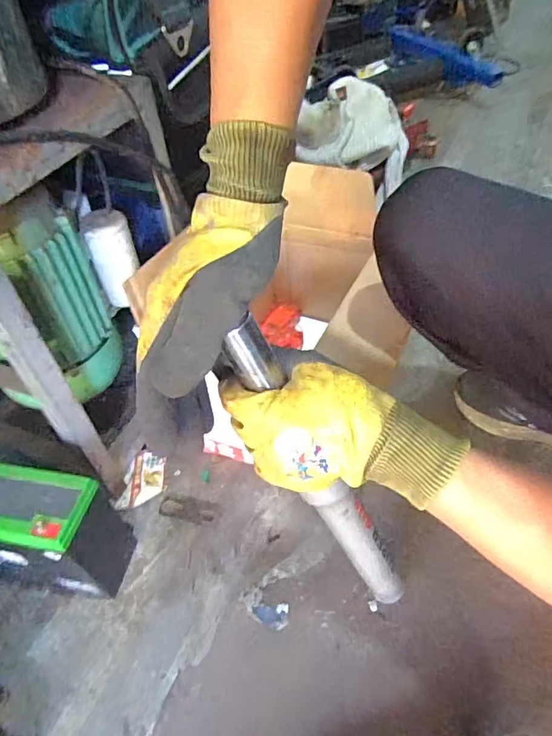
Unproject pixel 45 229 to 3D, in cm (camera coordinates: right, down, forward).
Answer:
(-25.1, -15.1, 52.2)

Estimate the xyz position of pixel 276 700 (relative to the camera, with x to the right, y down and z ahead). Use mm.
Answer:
(1, 351, 506)

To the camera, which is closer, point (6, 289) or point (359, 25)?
point (6, 289)

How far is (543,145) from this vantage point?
1.304 meters

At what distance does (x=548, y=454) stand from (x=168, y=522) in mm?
537

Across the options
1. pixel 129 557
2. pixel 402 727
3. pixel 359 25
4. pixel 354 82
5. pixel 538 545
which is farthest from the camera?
pixel 359 25

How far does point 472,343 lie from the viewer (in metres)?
0.483

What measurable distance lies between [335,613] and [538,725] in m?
0.221

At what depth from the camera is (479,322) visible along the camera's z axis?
47.4cm

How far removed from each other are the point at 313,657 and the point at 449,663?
148 mm

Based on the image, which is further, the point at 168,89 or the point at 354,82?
the point at 354,82

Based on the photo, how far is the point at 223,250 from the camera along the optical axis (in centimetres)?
27.2

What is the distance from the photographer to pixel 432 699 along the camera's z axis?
1.659 ft

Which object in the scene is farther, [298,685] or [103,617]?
[103,617]

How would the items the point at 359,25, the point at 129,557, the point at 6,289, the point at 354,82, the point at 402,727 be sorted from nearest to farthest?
1. the point at 6,289
2. the point at 402,727
3. the point at 129,557
4. the point at 354,82
5. the point at 359,25

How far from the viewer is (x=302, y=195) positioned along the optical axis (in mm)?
708

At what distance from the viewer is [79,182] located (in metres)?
0.608

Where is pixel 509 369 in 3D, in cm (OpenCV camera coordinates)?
(22.7, 0.1, 46.7)

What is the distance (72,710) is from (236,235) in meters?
0.538

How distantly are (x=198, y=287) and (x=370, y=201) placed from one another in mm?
498

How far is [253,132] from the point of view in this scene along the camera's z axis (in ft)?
0.878

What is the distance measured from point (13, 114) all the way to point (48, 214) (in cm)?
12.2

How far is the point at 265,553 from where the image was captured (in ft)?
1.984
